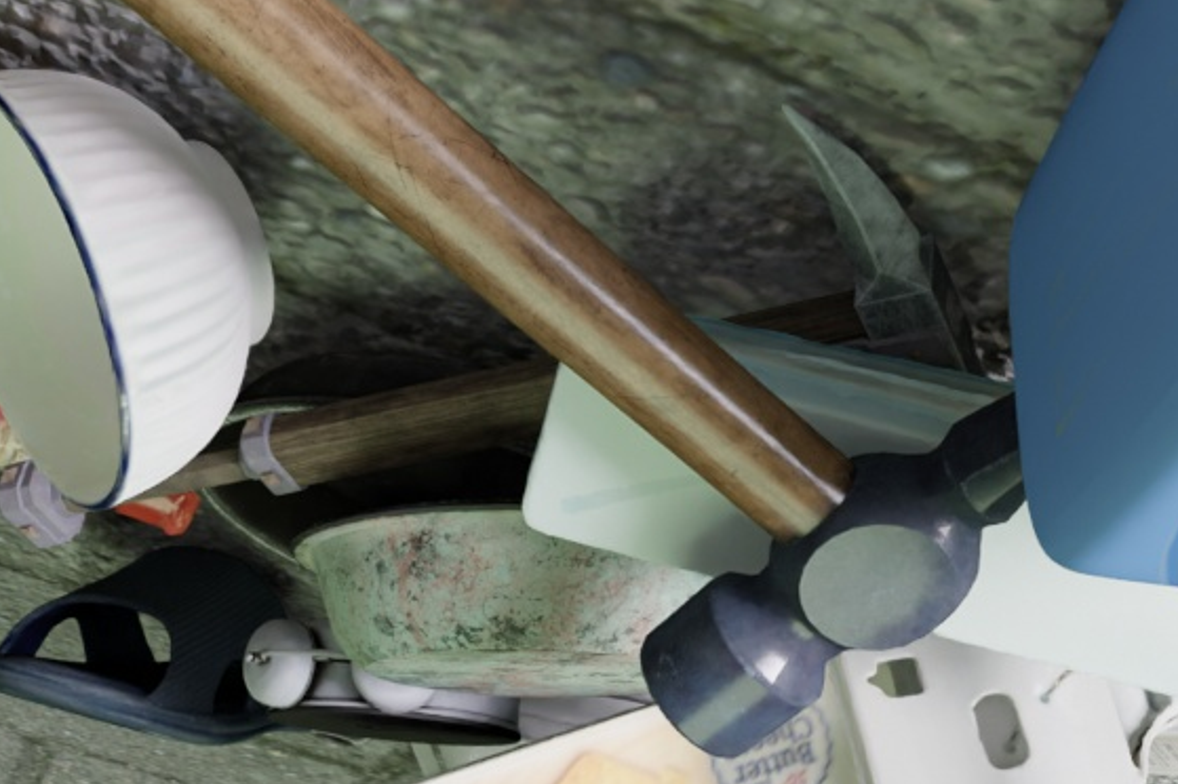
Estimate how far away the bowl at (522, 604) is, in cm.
60.9
